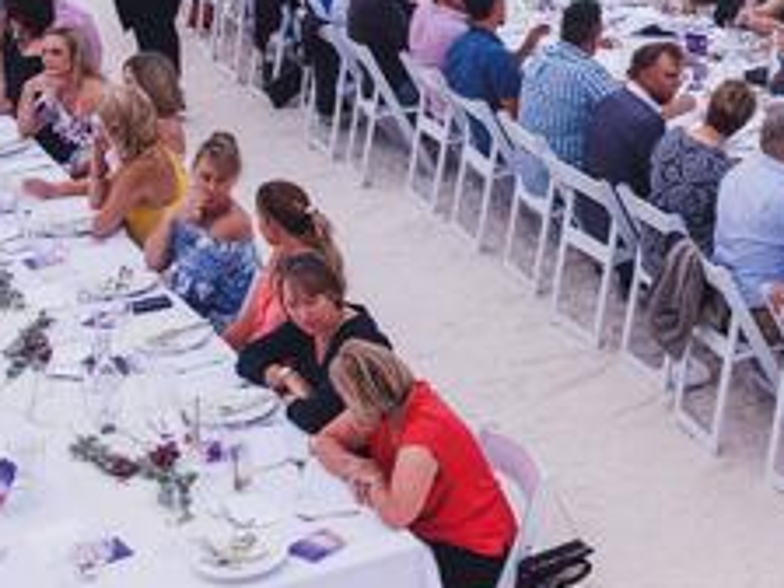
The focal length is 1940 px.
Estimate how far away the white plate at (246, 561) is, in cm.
519.1
